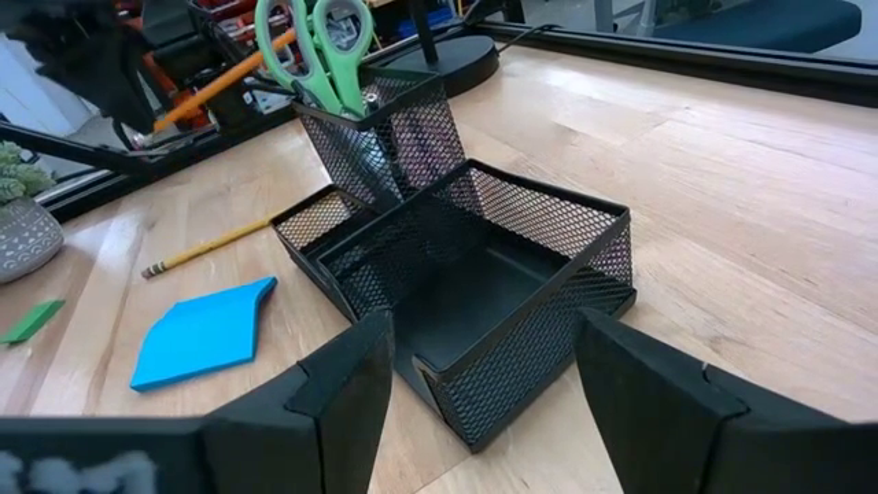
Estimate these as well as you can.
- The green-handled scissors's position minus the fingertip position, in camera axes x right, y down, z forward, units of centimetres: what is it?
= (-7.5, -11.6, 17.4)
